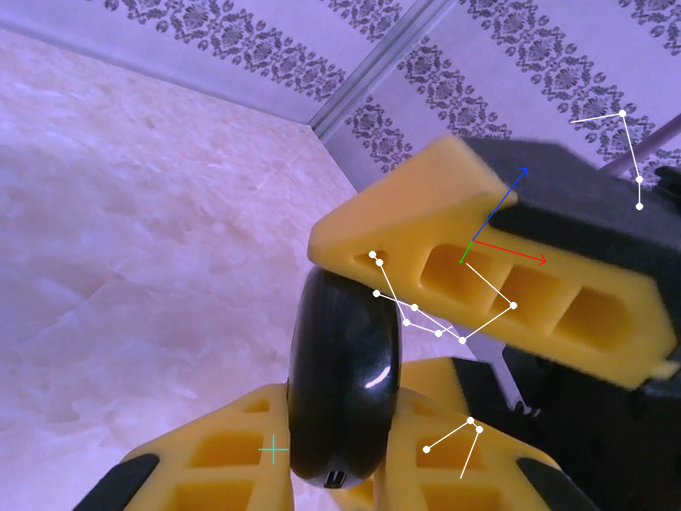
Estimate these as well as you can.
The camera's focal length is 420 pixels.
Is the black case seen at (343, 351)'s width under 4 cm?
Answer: Yes.
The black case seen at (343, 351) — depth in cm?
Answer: 7.2 cm.
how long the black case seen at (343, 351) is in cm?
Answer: 4.0 cm.
